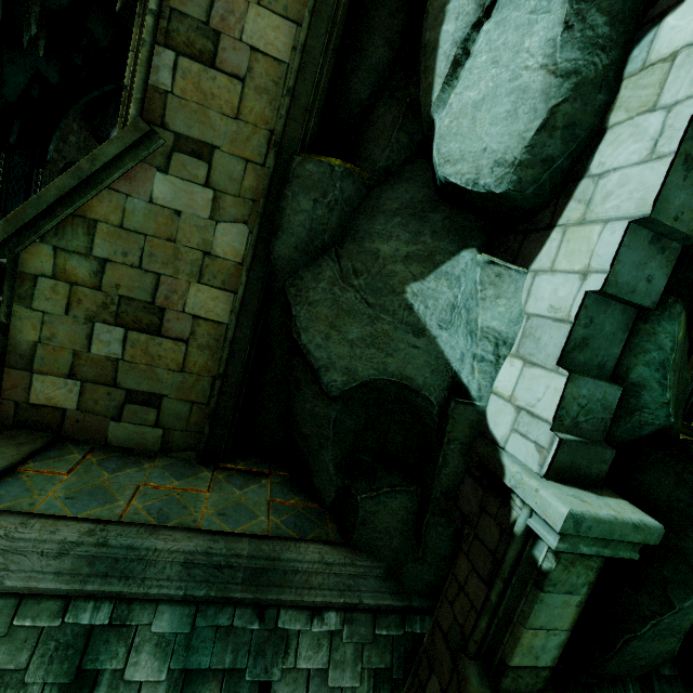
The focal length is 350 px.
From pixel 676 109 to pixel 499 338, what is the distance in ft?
6.65

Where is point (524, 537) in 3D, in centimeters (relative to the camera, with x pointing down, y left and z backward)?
(149, -138, -269)

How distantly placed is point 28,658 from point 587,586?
4642 mm

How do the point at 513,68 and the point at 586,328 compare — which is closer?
the point at 586,328

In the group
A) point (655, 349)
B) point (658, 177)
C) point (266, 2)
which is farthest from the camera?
point (266, 2)

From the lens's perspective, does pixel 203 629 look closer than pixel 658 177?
No

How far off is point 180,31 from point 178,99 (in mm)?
680

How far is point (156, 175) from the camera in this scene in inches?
164

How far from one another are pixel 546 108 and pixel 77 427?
251 inches

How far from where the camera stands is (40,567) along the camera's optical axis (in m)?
3.17

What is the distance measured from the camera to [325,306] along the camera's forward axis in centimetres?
425

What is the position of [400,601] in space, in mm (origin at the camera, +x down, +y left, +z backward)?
(2972, -625, -4039)

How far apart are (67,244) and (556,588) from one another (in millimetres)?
6001

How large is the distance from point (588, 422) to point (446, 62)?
3833 mm

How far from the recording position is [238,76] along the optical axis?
162 inches

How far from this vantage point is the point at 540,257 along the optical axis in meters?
3.31

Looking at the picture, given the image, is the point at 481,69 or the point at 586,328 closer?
the point at 586,328

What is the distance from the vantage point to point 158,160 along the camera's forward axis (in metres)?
4.14

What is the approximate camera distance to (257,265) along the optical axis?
460cm

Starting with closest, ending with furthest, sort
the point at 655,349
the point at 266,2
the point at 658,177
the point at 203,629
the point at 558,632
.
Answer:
the point at 658,177 < the point at 558,632 < the point at 655,349 < the point at 203,629 < the point at 266,2

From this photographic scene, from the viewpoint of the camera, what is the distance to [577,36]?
2889mm

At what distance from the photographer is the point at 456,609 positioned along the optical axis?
3.14m

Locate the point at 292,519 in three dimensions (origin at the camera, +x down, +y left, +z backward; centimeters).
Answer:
(224, 70, -450)
